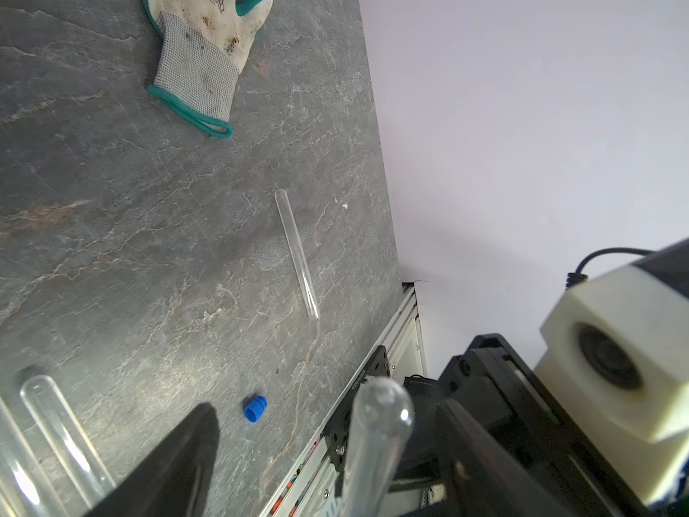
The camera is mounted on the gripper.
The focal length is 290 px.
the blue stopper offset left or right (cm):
5.8 to the left
